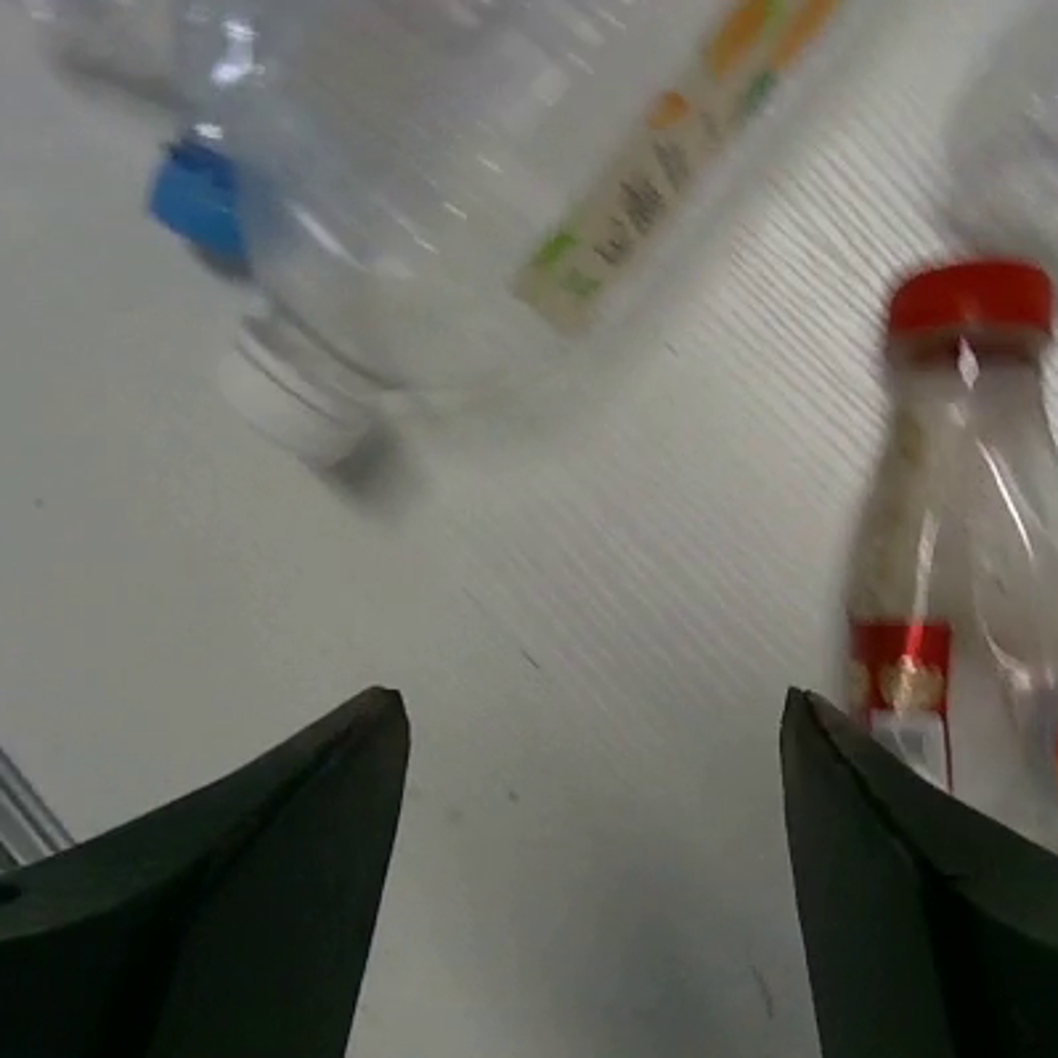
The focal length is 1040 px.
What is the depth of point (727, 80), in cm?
24.0
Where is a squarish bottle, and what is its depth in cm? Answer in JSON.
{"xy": [555, 189], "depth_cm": 22.8}
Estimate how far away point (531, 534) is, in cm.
30.1
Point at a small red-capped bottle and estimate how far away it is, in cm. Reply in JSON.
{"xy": [971, 613], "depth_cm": 23.4}
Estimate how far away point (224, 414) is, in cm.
32.0
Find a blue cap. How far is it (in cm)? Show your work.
Pixel: (200, 202)
Edges: (189, 242), (228, 164)
Size in the image = sqrt((228 - 189)^2 + (242 - 164)^2) = 87 px
Real size: about 2.5 cm
Distance = focal length * real size / size in the image = 1040 * 2.5 / 87 = 29.9 cm
